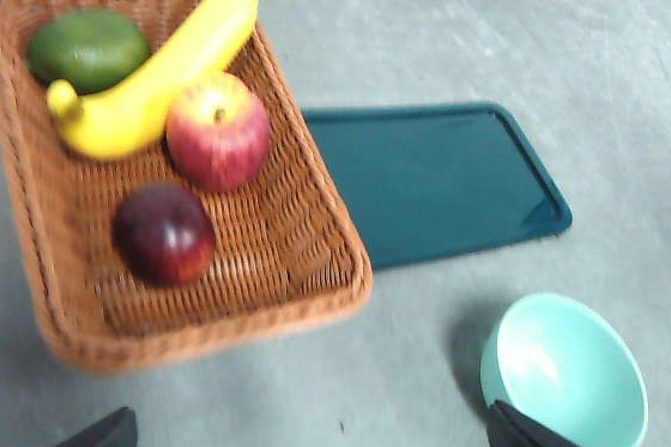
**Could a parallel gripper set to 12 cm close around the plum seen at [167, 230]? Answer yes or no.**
Yes.

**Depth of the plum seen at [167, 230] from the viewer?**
31 cm.

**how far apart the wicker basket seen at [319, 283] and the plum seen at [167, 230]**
11 cm.

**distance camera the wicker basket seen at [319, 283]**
37 cm.

